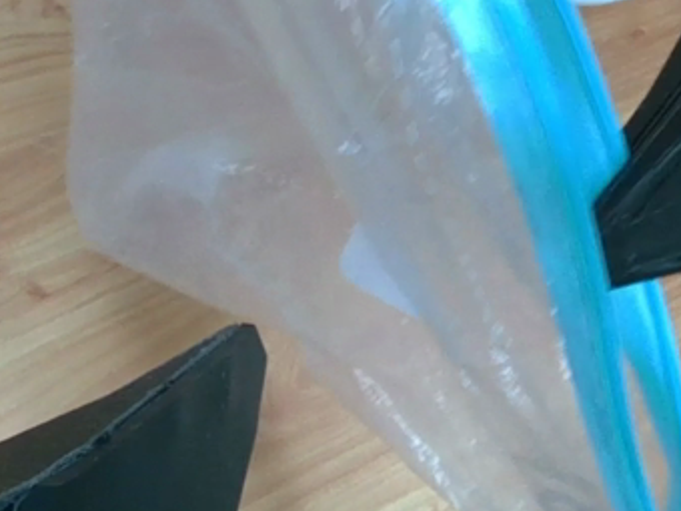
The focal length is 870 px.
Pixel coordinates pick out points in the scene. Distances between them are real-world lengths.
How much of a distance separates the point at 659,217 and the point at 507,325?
41 mm

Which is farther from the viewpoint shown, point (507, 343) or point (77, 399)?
point (77, 399)

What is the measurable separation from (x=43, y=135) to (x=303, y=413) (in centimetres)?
17.3

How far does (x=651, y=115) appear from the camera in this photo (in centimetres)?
17.3

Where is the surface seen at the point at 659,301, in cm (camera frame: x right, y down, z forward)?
(7.2, 1.1, 18.7)

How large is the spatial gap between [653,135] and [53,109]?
31.2 centimetres

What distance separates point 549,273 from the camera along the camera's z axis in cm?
17.8

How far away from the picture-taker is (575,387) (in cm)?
18.5

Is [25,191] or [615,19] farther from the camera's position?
[615,19]

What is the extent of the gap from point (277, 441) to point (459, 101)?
11.22 inches

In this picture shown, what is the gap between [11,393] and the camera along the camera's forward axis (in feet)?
1.31

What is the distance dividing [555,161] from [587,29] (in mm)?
348

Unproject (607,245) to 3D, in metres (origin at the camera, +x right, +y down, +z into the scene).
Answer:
(0.056, -0.002, 0.174)

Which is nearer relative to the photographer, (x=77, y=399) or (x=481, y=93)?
(x=481, y=93)

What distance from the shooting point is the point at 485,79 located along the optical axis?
0.17 m

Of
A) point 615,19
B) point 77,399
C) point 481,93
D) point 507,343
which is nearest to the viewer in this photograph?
point 481,93

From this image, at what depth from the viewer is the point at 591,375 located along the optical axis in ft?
0.59

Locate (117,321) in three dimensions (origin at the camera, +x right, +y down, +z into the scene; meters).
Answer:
(-0.097, 0.029, 0.412)

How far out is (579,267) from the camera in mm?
176

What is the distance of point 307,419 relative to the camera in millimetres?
428

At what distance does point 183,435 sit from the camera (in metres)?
0.12

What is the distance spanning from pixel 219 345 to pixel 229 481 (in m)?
0.02

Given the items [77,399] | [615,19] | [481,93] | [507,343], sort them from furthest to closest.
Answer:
[615,19] > [77,399] > [507,343] > [481,93]
